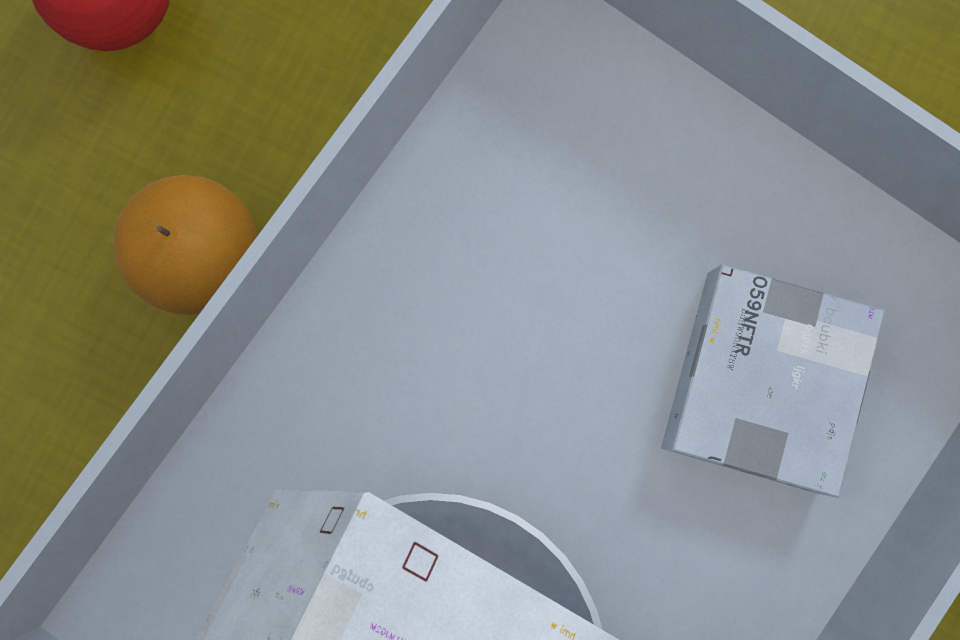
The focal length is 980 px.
### What's the depth to point 191,43 in meters?
0.473 metres.

### Estimate the distance that separates the box at 773,380 and point 198,331. I need it in meters.
0.242 metres.

### Is distance camera to point 198,331 smaller than 0.8 metres? (Y/N)
Y.

### Estimate the distance between the camera and the box at 773,380. I need it in meters.
0.425 metres.

### Calculate the distance from point 533,342 to point 869,147. I need it in meters.
0.173 metres.

### What's the camera depth reading for point 869,147 in meters?
0.435 metres.

### Give me the range from the camera to point 533,342. I need it in meters.
0.456 metres.

### Tell me the distance from the viewpoint to point 385,327. I need it in meters.
0.456 metres.

